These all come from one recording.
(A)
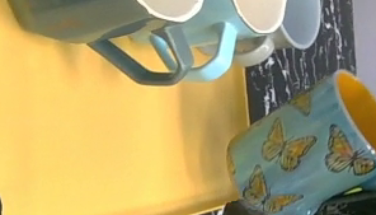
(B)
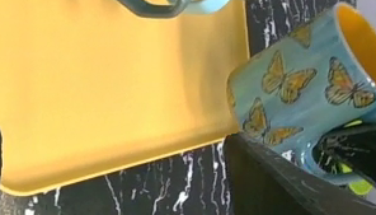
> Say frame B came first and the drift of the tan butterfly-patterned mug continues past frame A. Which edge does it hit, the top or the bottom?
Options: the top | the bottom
the bottom
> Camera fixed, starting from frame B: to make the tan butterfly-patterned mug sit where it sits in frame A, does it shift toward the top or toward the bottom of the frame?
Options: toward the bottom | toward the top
toward the bottom
